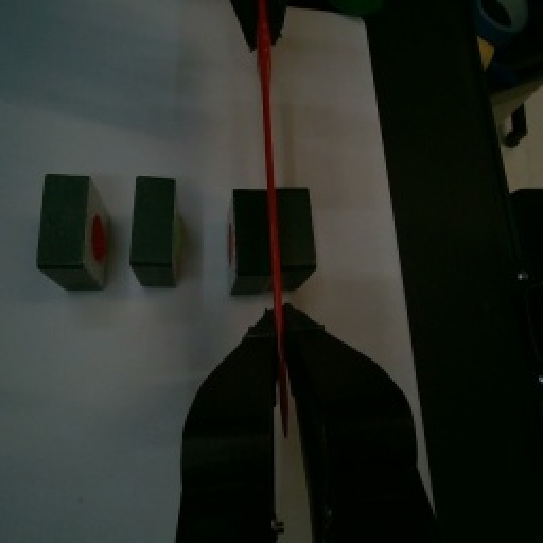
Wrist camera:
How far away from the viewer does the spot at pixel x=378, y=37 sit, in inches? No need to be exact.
It's about 10 inches away.
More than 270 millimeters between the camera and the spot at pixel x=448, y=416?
No.
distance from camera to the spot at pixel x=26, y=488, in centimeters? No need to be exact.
Close to 16 centimeters.
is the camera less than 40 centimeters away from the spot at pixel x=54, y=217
Yes.
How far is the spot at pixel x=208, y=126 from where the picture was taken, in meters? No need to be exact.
Looks like 0.22 meters.
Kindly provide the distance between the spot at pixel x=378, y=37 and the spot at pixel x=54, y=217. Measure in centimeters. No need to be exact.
They're about 25 centimeters apart.
